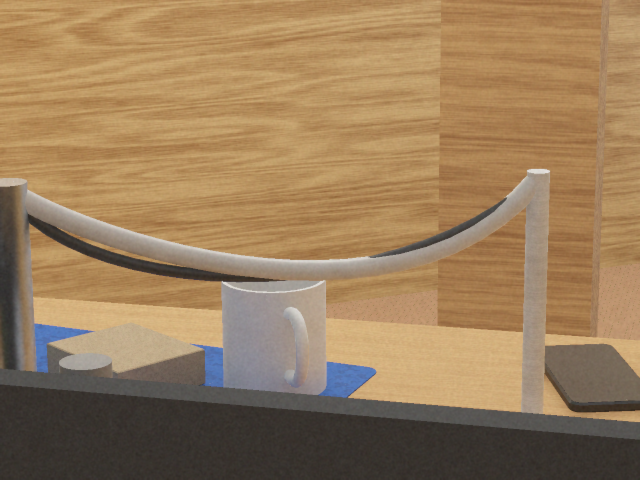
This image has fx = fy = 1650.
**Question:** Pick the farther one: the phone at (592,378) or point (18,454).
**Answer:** The phone at (592,378).

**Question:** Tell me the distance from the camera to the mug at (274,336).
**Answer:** Around 127 cm.

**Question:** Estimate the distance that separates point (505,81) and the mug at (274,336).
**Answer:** Around 163 cm.

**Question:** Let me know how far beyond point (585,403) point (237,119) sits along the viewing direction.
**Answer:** Around 271 cm.

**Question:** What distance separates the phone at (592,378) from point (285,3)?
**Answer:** Around 274 cm.

